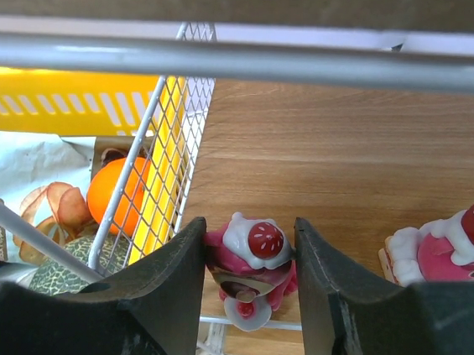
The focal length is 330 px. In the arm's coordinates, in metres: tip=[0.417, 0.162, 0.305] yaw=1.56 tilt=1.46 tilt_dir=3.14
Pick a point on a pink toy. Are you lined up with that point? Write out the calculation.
Pink toy: at (250, 253)
Spot straight below the gripper: (277, 333)
Offset right in the picture ≈ 0.002 m
Offset up in the picture ≈ -0.021 m (as if seen from straight overhead; perspective puts the point's pixel above the landing spot)
Picture right, in the arm's axes = (cos(yaw), sin(yaw)) = (cos(1.56), sin(1.56)) = (0.011, 1.000)
Picture up, in the arm's axes = (-sin(yaw), cos(yaw)) = (-1.000, 0.011)
Move = offset right · picture right + offset up · picture up = 0.002 · (0.011, 1.000) + (-0.021) · (-1.000, 0.011) = (0.021, 0.002) m
New position = tip + move = (0.417, 0.162) + (0.021, 0.002) = (0.438, 0.164) m
Length of the move = √(0.021² + 0.002²) = 0.021 m
Lined up (within 0.02 m)? 0.021 ≥ 0.02, so no
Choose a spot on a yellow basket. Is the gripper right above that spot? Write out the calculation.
Yellow basket: at (38, 101)
Spot straight below the gripper: (277, 333)
Offset right in the picture ≈ -0.219 m
Offset up in the picture ≈ 0.179 m
Picture right, in the arm's axes = (cos(yaw), sin(yaw)) = (cos(1.56), sin(1.56)) = (0.011, 1.000)
Picture up, in the arm's axes = (-sin(yaw), cos(yaw)) = (-1.000, 0.011)
Move = offset right · picture right + offset up · picture up = -0.219 · (0.011, 1.000) + 0.179 · (-1.000, 0.011) = (-0.181, -0.217) m
New position = tip + move = (0.417, 0.162) + (-0.181, -0.217) = (0.236, -0.055) m
Length of the move = √((-0.181)² + (-0.217)²) = 0.283 m
Lined up (within 0.02 m)? 0.283 ≥ 0.02, so no
